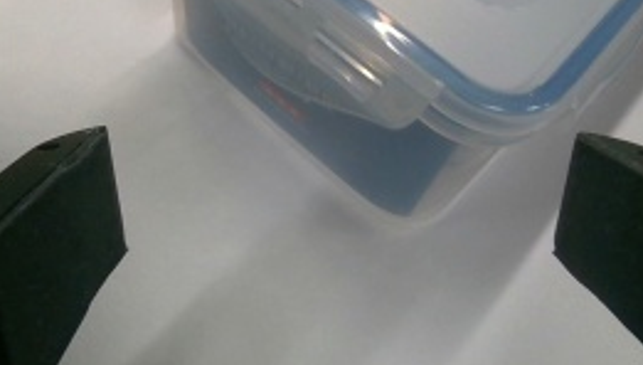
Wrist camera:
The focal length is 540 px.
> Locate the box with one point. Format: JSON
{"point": [422, 23]}
